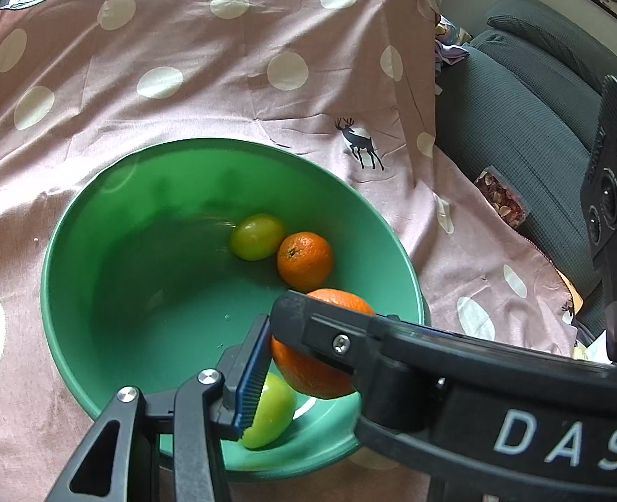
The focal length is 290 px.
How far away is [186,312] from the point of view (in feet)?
0.58

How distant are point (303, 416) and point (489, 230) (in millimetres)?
468

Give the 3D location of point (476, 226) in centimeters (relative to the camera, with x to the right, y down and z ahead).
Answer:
(30.2, -4.4, 45.5)

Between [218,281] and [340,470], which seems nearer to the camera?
[340,470]

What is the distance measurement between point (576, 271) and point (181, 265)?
2.065ft

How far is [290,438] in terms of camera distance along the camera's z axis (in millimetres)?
135

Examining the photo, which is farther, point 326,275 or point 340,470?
point 326,275

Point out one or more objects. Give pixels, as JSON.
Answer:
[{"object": "green bowl", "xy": [75, 243]}]

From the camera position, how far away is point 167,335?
162 millimetres

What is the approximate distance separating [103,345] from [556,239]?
0.65 m

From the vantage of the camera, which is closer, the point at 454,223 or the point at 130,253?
the point at 130,253

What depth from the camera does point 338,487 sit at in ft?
0.43

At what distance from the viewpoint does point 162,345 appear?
0.513 feet

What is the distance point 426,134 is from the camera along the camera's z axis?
0.50m

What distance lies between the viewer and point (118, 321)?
146 millimetres

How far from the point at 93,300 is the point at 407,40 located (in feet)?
1.91

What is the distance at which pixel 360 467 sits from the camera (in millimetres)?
142

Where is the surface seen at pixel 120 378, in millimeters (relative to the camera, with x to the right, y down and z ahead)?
(-104, 68, 120)
